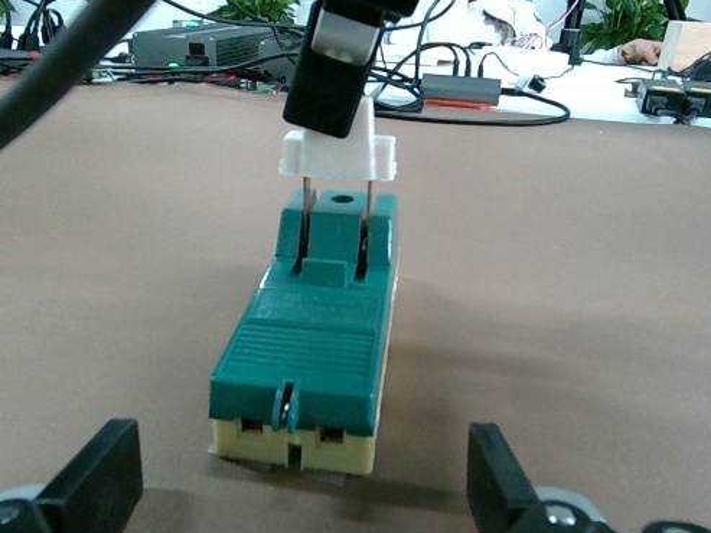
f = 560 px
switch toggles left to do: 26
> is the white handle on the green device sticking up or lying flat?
sticking up
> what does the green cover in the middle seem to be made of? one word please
plastic
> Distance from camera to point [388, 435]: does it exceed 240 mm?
no
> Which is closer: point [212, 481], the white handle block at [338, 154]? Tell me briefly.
Looks like point [212, 481].
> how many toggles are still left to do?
26 toggles left
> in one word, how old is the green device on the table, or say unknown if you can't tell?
unknown
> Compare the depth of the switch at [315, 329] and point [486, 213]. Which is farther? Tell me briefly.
Farther: point [486, 213]
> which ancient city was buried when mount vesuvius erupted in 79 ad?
pompeii was buried by the eruption of mount vesuvius.
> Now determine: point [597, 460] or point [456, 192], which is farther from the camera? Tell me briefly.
Point [456, 192], I'd say.
